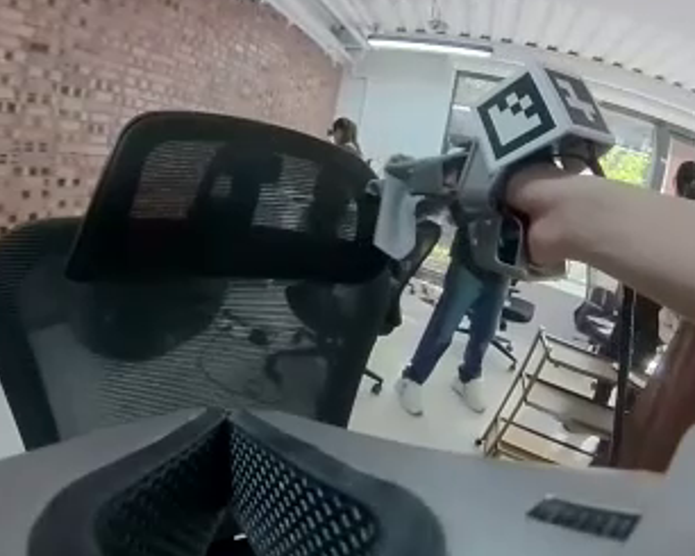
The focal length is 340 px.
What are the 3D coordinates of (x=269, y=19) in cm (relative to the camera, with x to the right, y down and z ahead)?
(-51.1, -209.5, 226.1)

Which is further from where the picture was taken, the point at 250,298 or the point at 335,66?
the point at 335,66

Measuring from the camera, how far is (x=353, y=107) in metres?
3.819

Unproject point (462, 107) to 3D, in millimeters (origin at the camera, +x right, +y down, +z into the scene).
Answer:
(1395, -1873, 3734)

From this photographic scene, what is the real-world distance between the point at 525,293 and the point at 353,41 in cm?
328.2

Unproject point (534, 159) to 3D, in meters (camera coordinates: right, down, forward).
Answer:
(0.144, -0.083, 0.250)

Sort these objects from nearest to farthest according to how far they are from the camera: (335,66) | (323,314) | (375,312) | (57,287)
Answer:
(57,287), (323,314), (375,312), (335,66)

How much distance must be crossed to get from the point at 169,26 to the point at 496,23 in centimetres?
305.4

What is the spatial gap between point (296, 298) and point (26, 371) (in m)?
0.302

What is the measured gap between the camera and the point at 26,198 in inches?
43.04

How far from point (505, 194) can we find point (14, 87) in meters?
1.759

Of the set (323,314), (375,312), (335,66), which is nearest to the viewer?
(323,314)

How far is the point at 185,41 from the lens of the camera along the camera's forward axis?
63.73 inches

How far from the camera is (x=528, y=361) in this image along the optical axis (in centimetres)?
171.6

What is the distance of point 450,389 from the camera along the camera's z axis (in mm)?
2276

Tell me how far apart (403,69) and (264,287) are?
13.605 feet

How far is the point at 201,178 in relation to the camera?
10.71 inches

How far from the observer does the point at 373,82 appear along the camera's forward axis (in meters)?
3.724

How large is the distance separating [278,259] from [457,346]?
2.791 meters

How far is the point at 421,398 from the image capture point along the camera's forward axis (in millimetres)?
2016

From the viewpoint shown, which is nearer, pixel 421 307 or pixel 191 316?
pixel 191 316

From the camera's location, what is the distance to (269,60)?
8.086 feet

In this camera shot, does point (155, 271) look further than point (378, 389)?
No
